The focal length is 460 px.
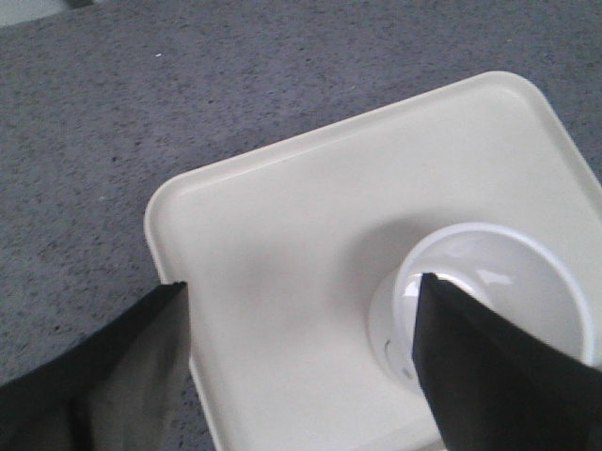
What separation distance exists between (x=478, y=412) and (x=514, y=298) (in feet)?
0.655

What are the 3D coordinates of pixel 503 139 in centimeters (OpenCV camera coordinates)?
(15.0, -4.8, 34.5)

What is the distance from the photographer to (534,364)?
0.244 feet

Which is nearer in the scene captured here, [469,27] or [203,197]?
[203,197]

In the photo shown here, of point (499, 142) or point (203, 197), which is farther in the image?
point (499, 142)

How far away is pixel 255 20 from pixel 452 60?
0.160 meters

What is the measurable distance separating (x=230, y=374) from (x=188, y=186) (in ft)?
0.413

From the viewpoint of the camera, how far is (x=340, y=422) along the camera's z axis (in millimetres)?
281

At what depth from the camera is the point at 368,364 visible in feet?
0.957

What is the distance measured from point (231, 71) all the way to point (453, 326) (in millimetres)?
298

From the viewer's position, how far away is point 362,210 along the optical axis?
1.057 ft

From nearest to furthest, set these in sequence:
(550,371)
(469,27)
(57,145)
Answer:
(550,371) → (57,145) → (469,27)

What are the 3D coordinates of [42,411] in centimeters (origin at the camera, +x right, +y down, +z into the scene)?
(-3.4, 2.7, 6.1)

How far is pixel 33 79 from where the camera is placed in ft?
1.112

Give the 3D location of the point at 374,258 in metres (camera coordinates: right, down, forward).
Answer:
(0.049, 0.037, 0.313)

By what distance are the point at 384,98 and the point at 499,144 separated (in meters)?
0.091

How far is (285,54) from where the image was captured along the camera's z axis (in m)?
0.360

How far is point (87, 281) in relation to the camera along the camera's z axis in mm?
298

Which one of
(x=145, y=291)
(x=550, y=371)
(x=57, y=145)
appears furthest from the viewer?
(x=57, y=145)

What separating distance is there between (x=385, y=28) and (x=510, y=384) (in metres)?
0.345

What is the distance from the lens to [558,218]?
0.329 m

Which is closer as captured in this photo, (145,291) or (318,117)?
(145,291)

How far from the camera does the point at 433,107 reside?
0.349 m
